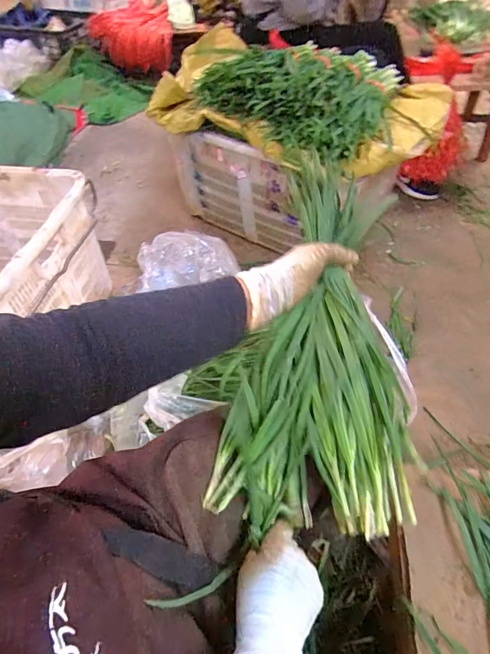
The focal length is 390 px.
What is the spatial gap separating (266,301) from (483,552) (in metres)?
0.411

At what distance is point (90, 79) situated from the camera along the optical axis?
6.582ft

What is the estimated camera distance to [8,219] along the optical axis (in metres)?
1.110

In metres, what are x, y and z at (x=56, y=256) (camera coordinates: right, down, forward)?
(-0.420, -0.156, 0.872)

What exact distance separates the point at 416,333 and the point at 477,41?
1.202m

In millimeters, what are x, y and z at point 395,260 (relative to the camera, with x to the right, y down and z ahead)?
(494, -218, 1282)

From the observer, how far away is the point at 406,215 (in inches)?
55.40

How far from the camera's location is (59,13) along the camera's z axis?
210.3cm

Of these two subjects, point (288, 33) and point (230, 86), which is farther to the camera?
point (288, 33)

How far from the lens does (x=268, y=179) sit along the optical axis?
1.051 meters

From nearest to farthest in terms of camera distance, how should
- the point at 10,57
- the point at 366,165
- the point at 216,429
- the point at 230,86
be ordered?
the point at 216,429 < the point at 366,165 < the point at 230,86 < the point at 10,57

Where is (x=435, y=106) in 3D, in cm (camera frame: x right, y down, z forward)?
(52.4, -60.7, 107.6)

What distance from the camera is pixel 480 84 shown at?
4.029 feet

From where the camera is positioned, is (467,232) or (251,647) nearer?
(251,647)

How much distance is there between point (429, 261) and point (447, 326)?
0.267 meters

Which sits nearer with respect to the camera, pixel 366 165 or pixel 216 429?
pixel 216 429

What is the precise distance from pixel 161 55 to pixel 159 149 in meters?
0.551

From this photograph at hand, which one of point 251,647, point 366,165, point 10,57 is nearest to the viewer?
point 251,647

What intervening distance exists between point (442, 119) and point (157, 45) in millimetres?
1521

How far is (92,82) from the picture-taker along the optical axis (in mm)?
2003

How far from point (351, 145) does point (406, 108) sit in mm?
383

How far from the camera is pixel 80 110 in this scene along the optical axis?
202.4 cm

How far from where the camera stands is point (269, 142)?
0.942 meters
